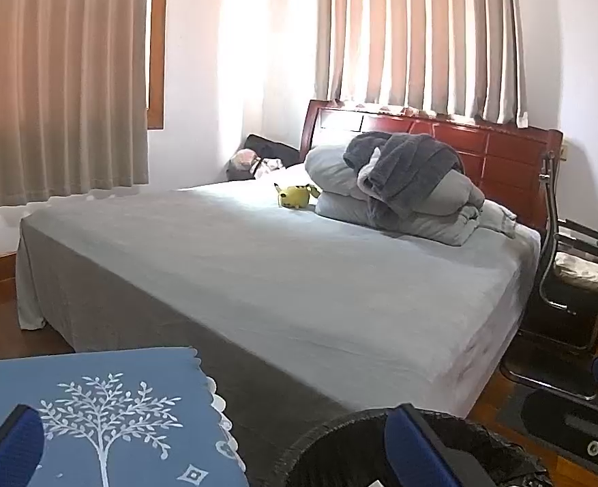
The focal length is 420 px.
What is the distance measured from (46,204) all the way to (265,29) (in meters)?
2.249

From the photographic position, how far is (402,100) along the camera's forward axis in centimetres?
259.0

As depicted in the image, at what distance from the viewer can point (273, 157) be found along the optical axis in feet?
10.114

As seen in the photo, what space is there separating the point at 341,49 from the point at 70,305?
96.07 inches

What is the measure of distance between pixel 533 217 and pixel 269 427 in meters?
2.020

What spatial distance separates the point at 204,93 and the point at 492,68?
196.9cm

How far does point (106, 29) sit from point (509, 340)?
253.8 cm

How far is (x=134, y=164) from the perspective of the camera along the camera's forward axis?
7.817 ft

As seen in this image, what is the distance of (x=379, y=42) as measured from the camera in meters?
2.598

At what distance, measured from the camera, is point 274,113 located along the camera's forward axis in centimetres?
330.0

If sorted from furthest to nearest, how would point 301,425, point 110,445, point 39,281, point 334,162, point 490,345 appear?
point 334,162, point 39,281, point 490,345, point 301,425, point 110,445

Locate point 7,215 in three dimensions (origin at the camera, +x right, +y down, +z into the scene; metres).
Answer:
(-1.536, -0.196, 1.854)

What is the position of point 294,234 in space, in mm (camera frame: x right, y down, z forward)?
(-14, -32, 1504)

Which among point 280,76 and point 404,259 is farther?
point 280,76

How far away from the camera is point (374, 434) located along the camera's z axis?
1.575 feet

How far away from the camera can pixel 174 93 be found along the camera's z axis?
2.648m

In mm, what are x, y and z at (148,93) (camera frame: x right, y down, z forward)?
(-924, -995, 2479)

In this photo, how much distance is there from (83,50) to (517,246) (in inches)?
95.29

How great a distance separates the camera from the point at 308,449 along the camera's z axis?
16.60 inches

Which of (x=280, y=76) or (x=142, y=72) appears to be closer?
(x=142, y=72)

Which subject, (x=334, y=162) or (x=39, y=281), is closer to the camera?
(x=39, y=281)

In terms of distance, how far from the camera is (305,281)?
1.069 meters

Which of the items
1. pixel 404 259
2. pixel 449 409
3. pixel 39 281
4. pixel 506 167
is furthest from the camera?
pixel 506 167
